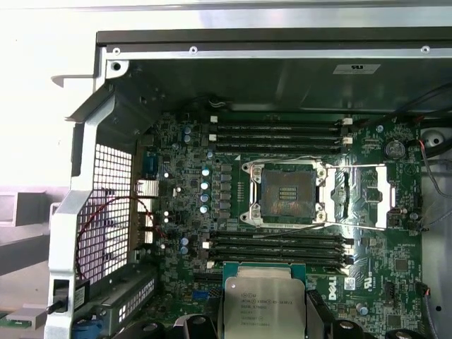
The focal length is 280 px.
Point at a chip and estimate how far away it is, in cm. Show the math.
Location: (287, 192)
Endpoints: (260, 193), (315, 194)
Size in the image = √((315 − 260)² + (194 − 193)²) = 55 px
Actual size ≈ 5.9 cm
Distance from the camera = focal length × actual size / size in the image = 280 × 5.9 / 55 = 30.0 cm
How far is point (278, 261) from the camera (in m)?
0.300
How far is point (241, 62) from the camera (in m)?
0.177
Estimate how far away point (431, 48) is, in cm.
16.1
